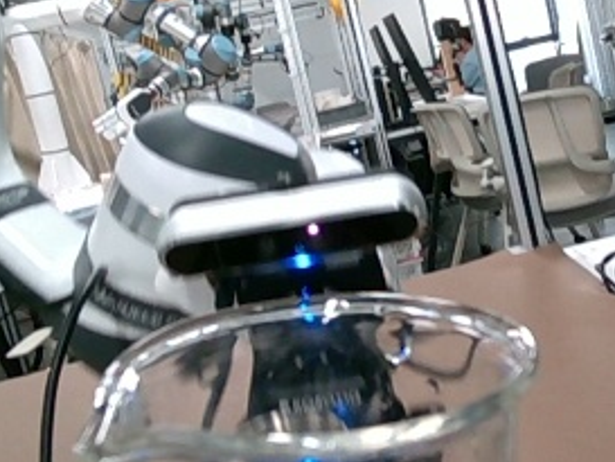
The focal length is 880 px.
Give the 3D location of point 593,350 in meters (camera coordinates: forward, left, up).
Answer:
(0.885, -0.296, -0.125)

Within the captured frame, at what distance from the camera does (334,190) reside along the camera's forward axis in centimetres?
29.2

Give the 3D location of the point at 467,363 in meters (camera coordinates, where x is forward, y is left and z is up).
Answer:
(0.133, -0.025, -0.020)

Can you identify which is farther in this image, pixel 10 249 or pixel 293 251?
pixel 10 249

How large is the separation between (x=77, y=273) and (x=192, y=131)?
0.110m

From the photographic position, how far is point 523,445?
0.736m

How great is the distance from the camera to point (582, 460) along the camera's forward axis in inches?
26.93

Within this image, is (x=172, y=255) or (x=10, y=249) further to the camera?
(x=10, y=249)

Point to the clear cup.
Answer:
(312, 458)

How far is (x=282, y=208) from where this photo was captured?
0.286 meters

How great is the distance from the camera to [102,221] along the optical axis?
1.327 feet

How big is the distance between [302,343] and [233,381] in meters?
0.013

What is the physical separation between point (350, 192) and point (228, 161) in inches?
3.36

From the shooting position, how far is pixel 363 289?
30.6cm

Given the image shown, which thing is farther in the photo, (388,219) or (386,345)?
(388,219)

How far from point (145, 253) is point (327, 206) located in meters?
0.119

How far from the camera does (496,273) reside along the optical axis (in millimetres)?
1244

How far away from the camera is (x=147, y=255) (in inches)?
14.85
